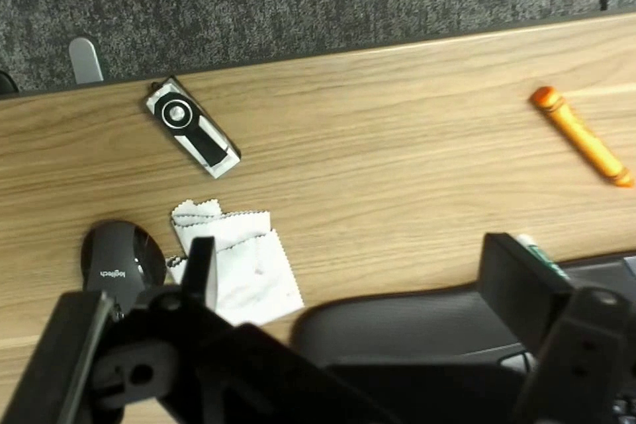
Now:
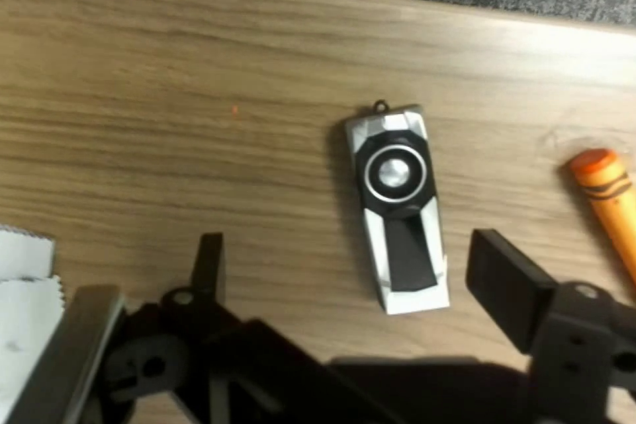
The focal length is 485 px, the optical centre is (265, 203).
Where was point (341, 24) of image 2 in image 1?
[405, 61]
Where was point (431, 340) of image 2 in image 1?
[479, 201]
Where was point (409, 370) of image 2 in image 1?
on the gripper
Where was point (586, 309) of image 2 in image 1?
on the gripper
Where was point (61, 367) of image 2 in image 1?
on the gripper
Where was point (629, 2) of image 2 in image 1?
out of view
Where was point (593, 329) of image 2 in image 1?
on the gripper
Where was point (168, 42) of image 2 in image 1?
[315, 94]
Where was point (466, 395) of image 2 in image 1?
on the gripper
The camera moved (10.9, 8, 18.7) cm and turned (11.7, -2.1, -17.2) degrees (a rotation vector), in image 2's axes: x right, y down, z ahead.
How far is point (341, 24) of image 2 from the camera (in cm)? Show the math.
Match in image 1: (405, 61)
Lens distortion: small
Corrected for the turn = (405, 61) rotated by (-11.7, 2.1, 17.2) degrees = (441, 210)
Parallax in y = 210 - 24 = 186 px
Pixels from centre = 210 - 203 = 7 px
Depth = (focal length * move down - pixels from centre * move ahead) / parallax = (485 * 8 - 7 * 18.7) / 186 = (3880 - 130.9) / 186 = 3749.1 / 186 = 20.2 cm
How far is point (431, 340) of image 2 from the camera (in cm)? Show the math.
Match in image 1: (479, 201)
Lens distortion: small
Corrected for the turn = (479, 201) rotated by (-11.7, 2.1, 17.2) degrees = (483, 371)
Parallax in x = 483 - 431 = 52 px
Pixels from centre = 483 - 265 = 218 px
Depth = (focal length * move right - pixels from centre * move ahead) / parallax = (485 * 10.9 - 218 * 18.7) / 52 = (5286.5 - 4076.6) / 52 = 1209.9 / 52 = 23.3 cm
